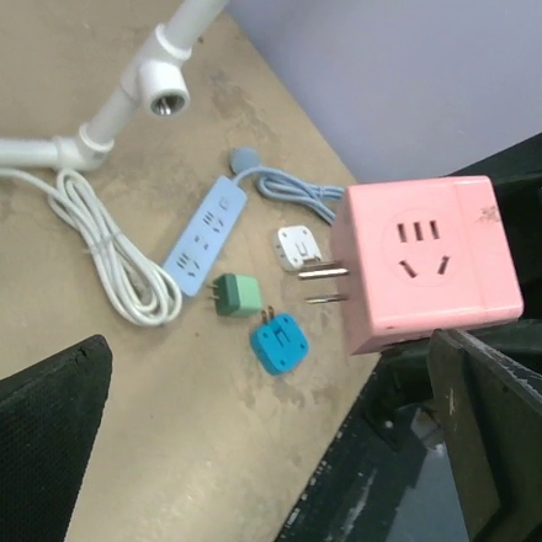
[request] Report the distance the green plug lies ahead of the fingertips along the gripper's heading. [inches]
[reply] 10.3 inches.
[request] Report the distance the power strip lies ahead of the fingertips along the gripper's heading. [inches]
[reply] 12.0 inches.
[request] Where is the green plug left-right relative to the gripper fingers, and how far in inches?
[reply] Left: 2.5 inches.
